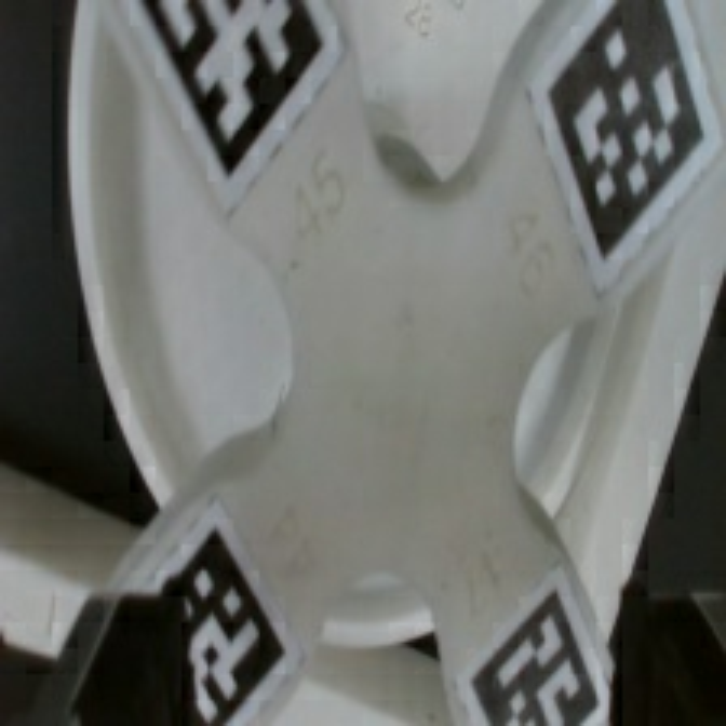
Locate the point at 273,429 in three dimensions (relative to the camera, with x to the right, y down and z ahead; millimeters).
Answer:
(-17, 7, 93)

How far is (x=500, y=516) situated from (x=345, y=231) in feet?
0.140

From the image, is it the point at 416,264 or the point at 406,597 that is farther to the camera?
the point at 406,597

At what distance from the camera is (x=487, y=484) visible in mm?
96

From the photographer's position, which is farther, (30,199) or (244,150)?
(30,199)

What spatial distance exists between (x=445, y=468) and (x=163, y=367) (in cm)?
13.8

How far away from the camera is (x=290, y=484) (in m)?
0.092

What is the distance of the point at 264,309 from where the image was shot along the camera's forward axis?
19.8 cm

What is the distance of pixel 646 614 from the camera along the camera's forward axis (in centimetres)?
7.4

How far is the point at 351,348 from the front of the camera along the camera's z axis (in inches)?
3.51

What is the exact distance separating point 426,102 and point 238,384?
94 millimetres

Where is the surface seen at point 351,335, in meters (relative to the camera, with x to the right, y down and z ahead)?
(-0.003, -0.002, 0.089)

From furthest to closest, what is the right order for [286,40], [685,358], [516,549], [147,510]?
1. [147,510]
2. [685,358]
3. [516,549]
4. [286,40]

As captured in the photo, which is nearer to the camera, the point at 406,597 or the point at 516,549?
the point at 516,549

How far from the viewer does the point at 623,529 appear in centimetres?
19.7

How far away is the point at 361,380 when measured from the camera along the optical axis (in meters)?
0.090

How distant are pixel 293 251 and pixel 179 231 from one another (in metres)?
0.121

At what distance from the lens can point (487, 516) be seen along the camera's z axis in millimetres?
97

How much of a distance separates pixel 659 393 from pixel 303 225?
0.158 metres

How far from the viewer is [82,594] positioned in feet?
0.611

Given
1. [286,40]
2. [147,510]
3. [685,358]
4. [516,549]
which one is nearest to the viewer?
[286,40]

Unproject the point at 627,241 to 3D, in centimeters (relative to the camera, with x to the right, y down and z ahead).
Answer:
(4.5, -1.1, 8.8)
